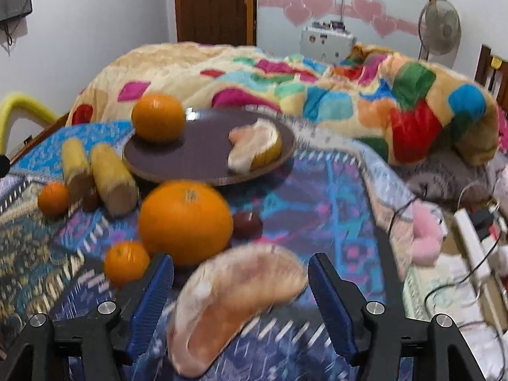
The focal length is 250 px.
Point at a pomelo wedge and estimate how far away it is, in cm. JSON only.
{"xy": [256, 143], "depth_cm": 24.0}
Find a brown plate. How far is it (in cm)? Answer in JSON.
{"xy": [199, 156], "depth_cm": 27.5}
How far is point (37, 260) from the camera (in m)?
0.160
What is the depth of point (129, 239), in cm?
18.6
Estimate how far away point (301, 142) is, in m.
0.304
